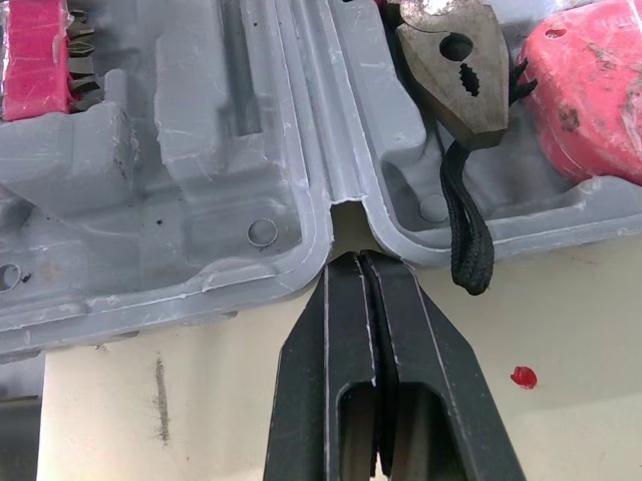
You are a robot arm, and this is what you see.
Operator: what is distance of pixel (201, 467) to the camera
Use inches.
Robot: About 3.7 in.
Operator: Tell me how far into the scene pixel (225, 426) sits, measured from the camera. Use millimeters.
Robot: About 96 mm.
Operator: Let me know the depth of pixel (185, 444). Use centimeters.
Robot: About 9.6 cm.
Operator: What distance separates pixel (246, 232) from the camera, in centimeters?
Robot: About 10.6 cm.
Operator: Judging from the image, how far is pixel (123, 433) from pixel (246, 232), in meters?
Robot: About 0.059 m.
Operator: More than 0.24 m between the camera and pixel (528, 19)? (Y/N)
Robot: N.
